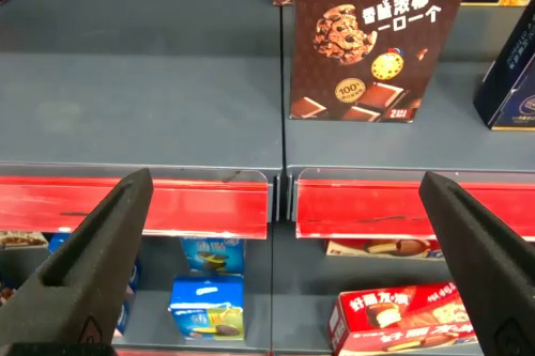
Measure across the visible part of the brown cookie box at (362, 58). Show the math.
Actual size ≈ 8.0 cm
Edge pixels: (293, 57), (436, 61)
Apparent size = √((436 - 293)² + (61 - 57)²) = 143 px
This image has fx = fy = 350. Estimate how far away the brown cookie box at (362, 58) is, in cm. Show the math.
Distance from the camera = focal length · actual size / apparent size = 350 · 8.0 / 143 = 19.6 cm
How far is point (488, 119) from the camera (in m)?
0.221
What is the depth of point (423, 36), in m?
0.185
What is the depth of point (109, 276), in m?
0.086
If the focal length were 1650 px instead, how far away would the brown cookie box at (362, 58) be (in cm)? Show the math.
Distance from the camera = focal length · actual size / apparent size = 1650 · 8.0 / 143 = 92.3 cm
